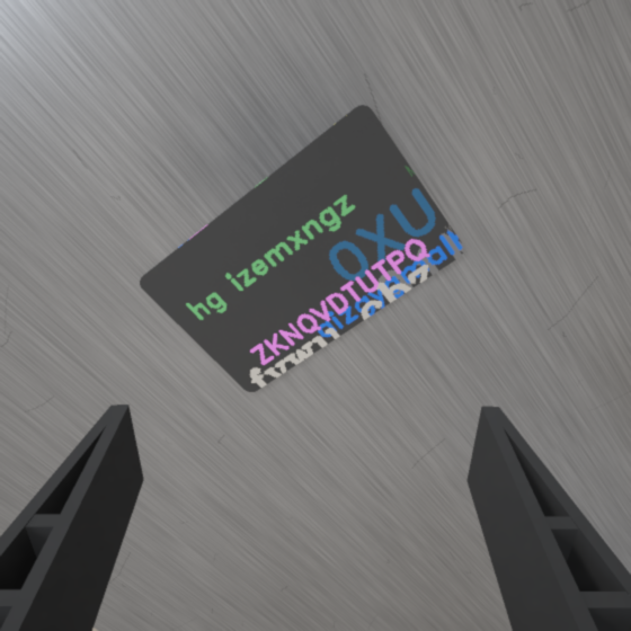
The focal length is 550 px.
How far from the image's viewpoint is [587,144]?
6.01 inches

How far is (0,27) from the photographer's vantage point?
137 millimetres

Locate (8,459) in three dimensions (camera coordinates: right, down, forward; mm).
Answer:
(-112, 53, 202)

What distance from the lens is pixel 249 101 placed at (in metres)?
0.146

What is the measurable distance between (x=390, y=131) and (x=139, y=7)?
0.070 metres

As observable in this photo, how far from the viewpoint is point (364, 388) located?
0.190 m

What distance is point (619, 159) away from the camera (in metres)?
0.155

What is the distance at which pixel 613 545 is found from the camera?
0.753 feet

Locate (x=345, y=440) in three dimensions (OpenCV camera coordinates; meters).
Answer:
(0.011, 0.045, 0.200)

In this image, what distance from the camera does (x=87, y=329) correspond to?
0.177m

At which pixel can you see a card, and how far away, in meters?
(305, 254), 0.165 meters

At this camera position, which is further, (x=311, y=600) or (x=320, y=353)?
(x=311, y=600)

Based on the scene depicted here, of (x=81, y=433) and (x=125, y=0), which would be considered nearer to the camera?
(x=125, y=0)

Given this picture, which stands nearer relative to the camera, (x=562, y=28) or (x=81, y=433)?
(x=562, y=28)

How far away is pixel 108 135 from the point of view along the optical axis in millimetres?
149

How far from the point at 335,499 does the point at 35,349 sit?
0.397 feet

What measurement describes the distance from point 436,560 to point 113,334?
0.528 feet

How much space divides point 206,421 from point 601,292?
0.453 ft
